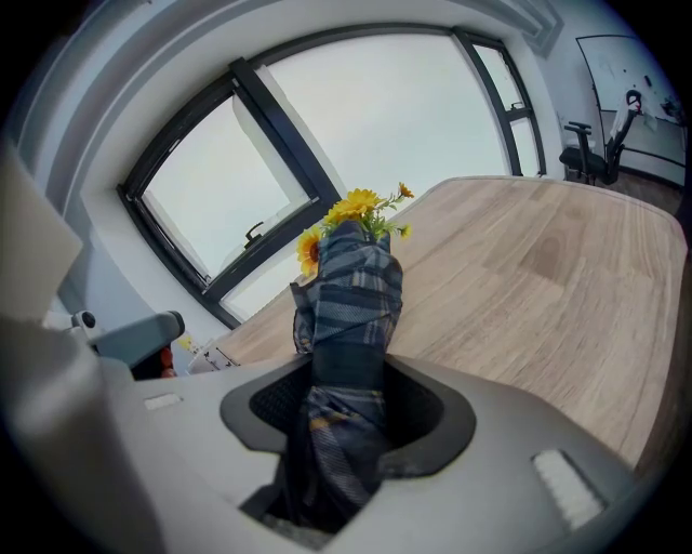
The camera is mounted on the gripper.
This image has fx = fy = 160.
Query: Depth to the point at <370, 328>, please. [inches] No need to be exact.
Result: 4
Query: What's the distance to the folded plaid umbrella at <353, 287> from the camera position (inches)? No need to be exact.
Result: 4
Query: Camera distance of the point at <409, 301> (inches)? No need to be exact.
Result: 10
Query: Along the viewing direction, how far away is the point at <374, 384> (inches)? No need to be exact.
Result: 3
